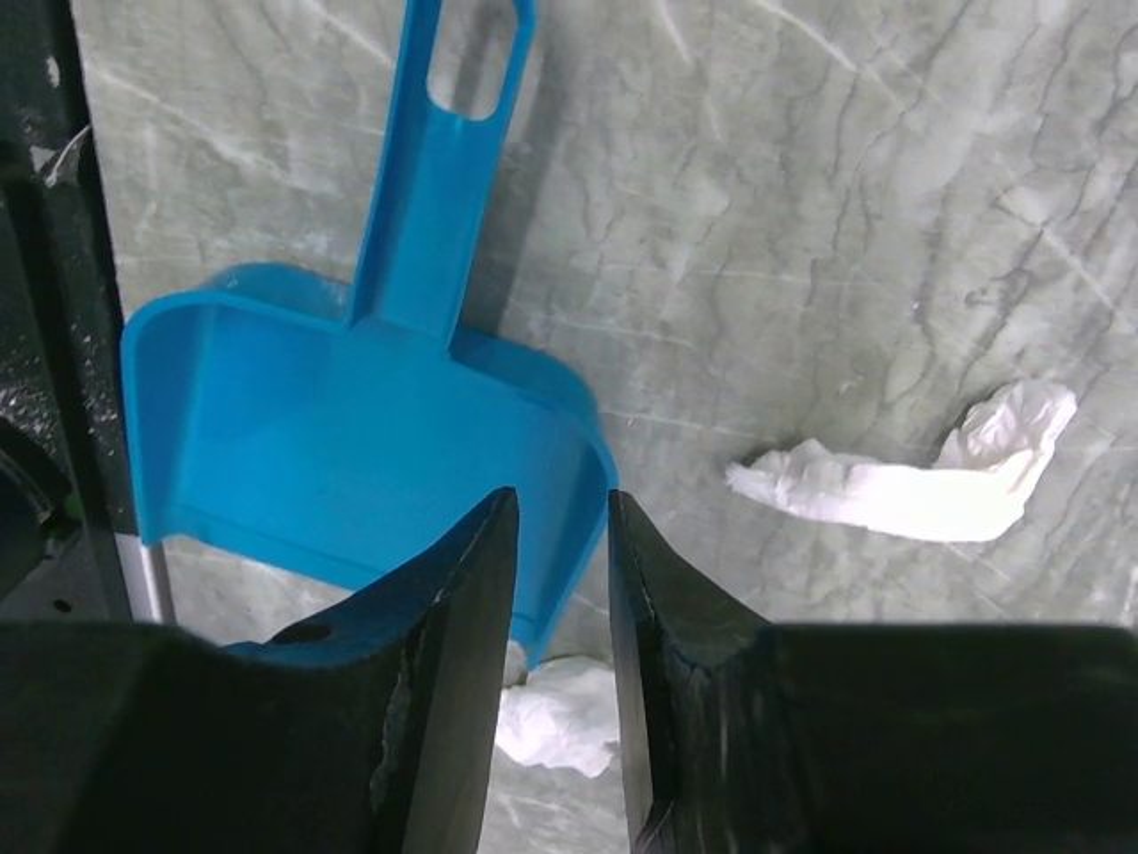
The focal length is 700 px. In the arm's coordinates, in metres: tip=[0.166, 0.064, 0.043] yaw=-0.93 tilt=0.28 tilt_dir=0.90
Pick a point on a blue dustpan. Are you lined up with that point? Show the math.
Blue dustpan: at (317, 426)
Spot straight below the gripper: (572, 422)
Error right in the picture ≈ -0.067 m
Error up in the picture ≈ -0.005 m
Picture right, in the arm's axes = (cos(yaw), sin(yaw)) = (cos(-0.93), sin(-0.93)) = (0.598, -0.802)
Picture up, in the arm's axes = (-sin(yaw), cos(yaw)) = (0.802, 0.598)
Move = error right * picture right + error up * picture up = -0.067 * (0.598, -0.802) + (-0.005) * (0.802, 0.598) = (-0.044, 0.051) m
New position = tip + move = (0.166, 0.064) + (-0.044, 0.051) = (0.122, 0.115) m
Distance to move = sqrt((-0.044)^2 + 0.051^2) = 0.067 m
Lined up (within 0.02 m)? 0.067 >= 0.02, so no
